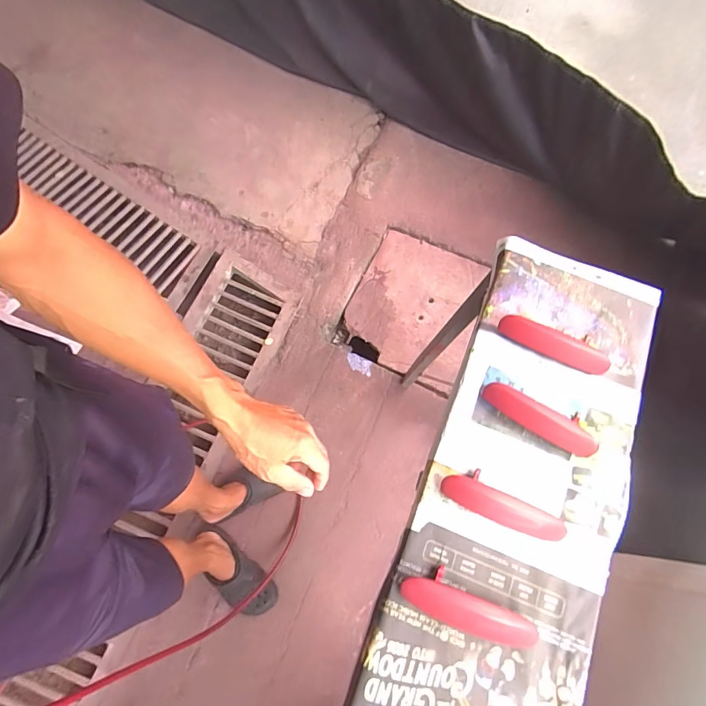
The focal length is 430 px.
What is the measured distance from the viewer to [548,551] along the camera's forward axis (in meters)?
0.56

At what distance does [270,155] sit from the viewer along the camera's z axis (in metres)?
1.59

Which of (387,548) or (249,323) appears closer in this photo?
(387,548)

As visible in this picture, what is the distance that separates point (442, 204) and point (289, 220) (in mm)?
561

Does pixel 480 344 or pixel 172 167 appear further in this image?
pixel 172 167

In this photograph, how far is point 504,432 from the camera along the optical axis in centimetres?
60.6

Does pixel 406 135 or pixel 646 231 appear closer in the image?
pixel 646 231

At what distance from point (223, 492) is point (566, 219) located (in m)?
1.40

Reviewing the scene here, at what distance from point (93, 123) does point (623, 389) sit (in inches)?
78.74

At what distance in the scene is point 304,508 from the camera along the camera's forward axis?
1208 millimetres

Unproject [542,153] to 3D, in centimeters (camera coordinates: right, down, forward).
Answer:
(64.4, -68.0, 146.5)

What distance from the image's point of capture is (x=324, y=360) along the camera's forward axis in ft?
4.43

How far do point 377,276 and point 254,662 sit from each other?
1.17 meters

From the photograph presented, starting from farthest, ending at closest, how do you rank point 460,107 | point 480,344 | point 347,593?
point 460,107, point 347,593, point 480,344

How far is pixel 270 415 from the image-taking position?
48.0 cm

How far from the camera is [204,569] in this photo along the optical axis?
1020mm

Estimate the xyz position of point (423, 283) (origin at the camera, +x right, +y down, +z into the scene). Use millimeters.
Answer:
(241, -238, 1480)

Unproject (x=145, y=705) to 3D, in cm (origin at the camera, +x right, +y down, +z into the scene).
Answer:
(-52.9, 90.0, 109.8)

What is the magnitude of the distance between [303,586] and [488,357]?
867 mm

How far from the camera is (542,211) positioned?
1.51 metres

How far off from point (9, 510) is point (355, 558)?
3.351ft

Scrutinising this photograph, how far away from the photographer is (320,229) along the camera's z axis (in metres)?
1.52

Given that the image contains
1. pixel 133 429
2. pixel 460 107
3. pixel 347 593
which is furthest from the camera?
pixel 460 107
